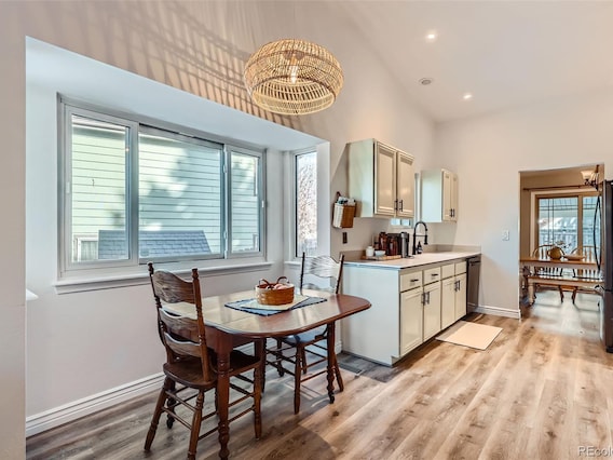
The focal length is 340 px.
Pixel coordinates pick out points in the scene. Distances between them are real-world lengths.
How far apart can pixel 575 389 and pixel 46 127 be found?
13.5 feet

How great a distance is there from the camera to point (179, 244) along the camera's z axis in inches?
112

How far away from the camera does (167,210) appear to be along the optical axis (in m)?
2.76

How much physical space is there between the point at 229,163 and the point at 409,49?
241 centimetres

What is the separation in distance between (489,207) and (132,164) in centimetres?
457

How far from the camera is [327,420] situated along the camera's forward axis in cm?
218

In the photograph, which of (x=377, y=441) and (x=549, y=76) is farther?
(x=549, y=76)

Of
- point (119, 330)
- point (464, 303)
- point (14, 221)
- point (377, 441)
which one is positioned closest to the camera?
point (14, 221)

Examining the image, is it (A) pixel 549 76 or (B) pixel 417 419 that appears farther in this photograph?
(A) pixel 549 76

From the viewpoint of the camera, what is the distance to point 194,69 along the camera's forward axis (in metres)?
2.26

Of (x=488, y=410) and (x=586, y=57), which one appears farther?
(x=586, y=57)

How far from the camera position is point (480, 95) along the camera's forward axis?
451 centimetres

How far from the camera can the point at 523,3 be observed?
3.06 metres

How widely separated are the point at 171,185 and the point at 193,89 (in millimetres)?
866

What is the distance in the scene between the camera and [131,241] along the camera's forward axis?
99.3 inches

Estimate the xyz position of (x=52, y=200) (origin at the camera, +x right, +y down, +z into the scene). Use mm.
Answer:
(-1577, -184, 2097)

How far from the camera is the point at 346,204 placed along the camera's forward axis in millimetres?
3398

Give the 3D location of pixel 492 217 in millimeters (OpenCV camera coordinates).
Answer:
(2630, -176, 4863)

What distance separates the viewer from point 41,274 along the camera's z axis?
2.06 metres

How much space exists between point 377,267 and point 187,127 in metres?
2.07

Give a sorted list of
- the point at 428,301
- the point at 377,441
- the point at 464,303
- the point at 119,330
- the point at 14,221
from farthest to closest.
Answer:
the point at 464,303
the point at 428,301
the point at 119,330
the point at 377,441
the point at 14,221

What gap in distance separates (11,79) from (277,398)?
95.1 inches

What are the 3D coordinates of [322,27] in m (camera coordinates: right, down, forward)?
(0.15, -1.94, 3.28)
